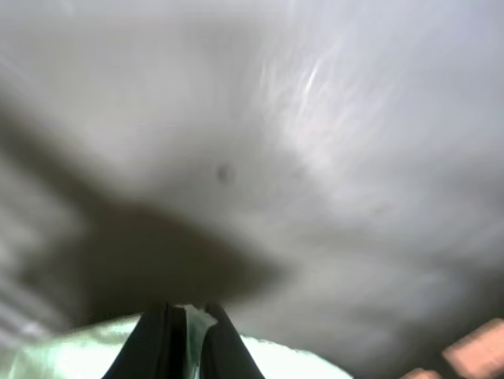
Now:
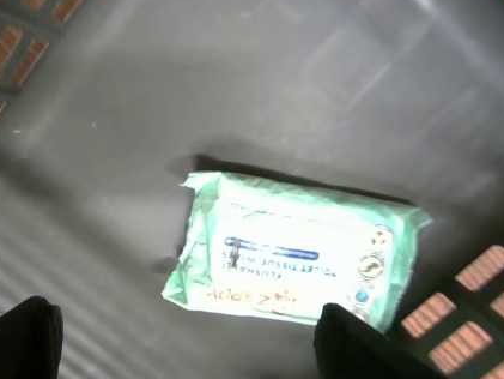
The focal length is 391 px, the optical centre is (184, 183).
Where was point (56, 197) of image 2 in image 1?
[17, 132]
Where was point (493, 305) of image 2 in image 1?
out of view
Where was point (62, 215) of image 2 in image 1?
[29, 159]
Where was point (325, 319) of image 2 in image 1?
on the gripper
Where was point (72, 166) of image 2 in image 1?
[37, 82]
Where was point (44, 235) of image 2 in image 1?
[5, 190]
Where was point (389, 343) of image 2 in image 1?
on the gripper
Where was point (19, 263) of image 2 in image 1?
out of view
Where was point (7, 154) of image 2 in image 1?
out of view
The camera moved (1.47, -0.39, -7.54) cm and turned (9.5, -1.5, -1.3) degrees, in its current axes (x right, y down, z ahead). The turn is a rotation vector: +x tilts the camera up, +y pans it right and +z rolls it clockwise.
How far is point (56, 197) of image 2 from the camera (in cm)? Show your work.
Same point in image 1: (17, 132)
Lens distortion: small
With the camera's turn undone = (17, 132) rotated by (-9.5, 1.5, 1.3) degrees = (31, 194)
Disparity in x = 31 - 56 = -25 px
Pixels from centre = 31 - 184 = -153 px
Depth = (focal length × move right - pixels from centre × move ahead) / disparity = (391 × 1.47 - (-153) × (-7.54)) / (-25) = (574.77 - 1153.62) / (-25) = -578.85 / (-25) = 23.2 cm
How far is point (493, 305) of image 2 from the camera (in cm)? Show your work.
Same point in image 1: out of view, so can't triangulate
Depth by eye ≈ 17.8 cm
